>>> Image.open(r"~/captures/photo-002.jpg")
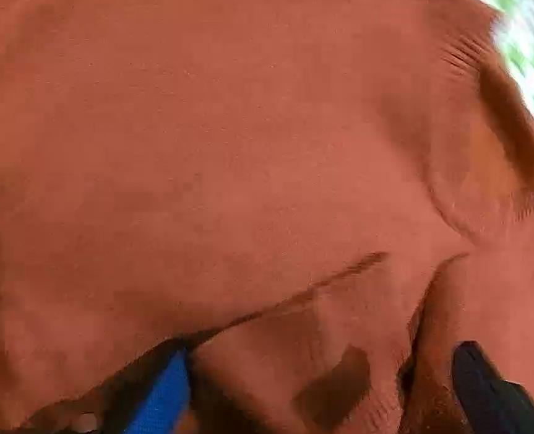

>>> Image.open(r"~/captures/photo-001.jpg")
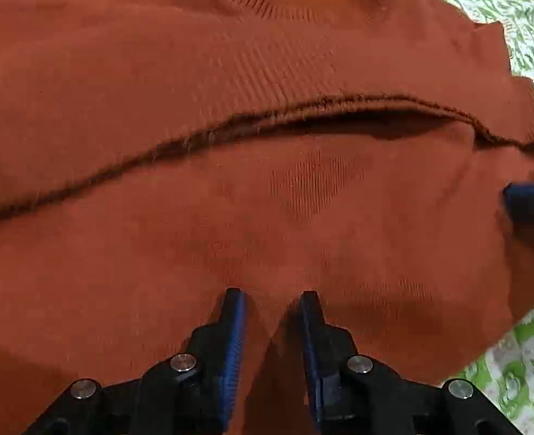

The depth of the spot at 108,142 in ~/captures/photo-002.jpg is 88 mm.
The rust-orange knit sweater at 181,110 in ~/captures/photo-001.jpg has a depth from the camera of 121 mm.
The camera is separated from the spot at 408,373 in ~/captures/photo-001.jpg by 136 mm.
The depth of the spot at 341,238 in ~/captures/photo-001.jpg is 138 mm.
